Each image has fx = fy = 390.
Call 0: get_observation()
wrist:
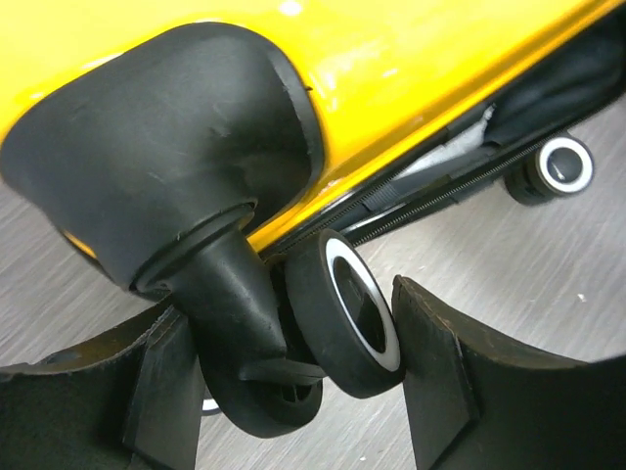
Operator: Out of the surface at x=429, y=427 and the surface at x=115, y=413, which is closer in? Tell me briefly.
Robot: The surface at x=115, y=413 is the nearer one.
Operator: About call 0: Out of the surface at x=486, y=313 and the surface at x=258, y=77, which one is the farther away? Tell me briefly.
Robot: The surface at x=486, y=313 is the more distant one.
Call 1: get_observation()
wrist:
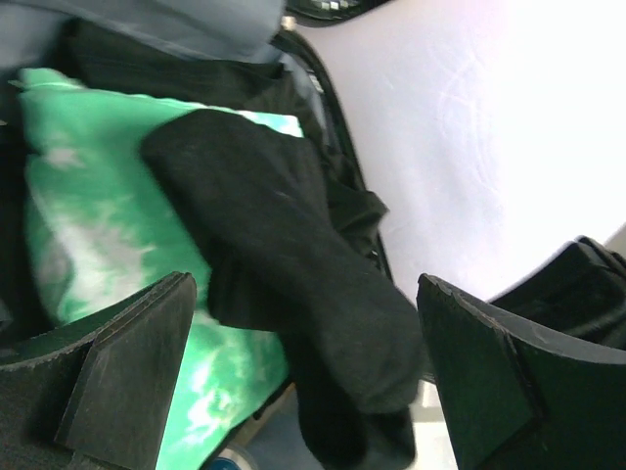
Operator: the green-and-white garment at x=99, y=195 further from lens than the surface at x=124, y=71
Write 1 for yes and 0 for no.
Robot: 0
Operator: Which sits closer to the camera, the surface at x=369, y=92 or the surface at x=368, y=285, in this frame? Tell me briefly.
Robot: I'd say the surface at x=368, y=285.
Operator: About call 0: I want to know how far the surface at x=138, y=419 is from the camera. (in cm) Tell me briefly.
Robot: I'd estimate 7.5 centimeters.
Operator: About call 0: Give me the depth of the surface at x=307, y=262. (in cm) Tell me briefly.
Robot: Looks like 10.9 centimeters.
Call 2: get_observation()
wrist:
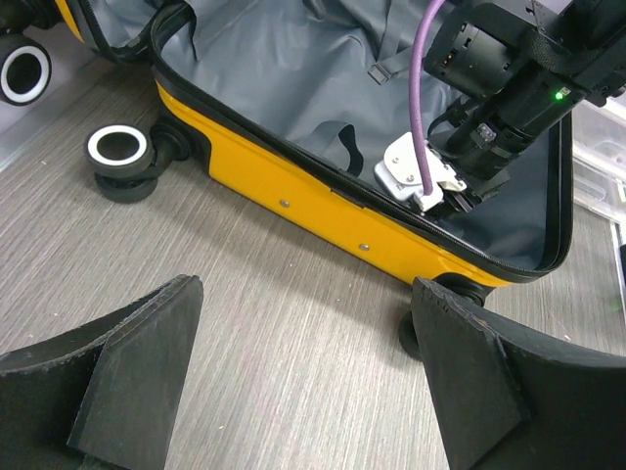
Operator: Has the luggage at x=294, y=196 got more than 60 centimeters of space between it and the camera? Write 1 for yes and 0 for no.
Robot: 0
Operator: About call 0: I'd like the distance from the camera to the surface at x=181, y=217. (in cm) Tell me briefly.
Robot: It's about 9.3 centimeters away.
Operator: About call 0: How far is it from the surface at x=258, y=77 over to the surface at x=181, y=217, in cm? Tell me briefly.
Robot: Estimated: 4.2 centimeters.
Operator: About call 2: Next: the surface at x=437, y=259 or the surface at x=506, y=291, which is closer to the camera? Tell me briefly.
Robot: That's the surface at x=437, y=259.
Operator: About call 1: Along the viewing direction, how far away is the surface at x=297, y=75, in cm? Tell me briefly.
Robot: It's about 41.7 centimeters away.
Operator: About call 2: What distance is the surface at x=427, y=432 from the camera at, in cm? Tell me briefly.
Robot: About 34.5 centimeters.
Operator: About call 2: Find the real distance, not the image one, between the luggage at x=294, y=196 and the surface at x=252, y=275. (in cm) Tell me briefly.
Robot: They're about 8.5 centimeters apart.
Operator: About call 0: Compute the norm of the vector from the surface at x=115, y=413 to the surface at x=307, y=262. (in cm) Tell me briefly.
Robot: approx 5.9 centimeters
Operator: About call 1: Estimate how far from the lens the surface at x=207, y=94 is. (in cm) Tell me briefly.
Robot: 30.2 centimeters from the camera.
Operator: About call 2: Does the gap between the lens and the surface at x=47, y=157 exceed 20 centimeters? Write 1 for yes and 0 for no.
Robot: 1
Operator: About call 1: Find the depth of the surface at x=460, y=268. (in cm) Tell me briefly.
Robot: Roughly 48.6 centimeters.
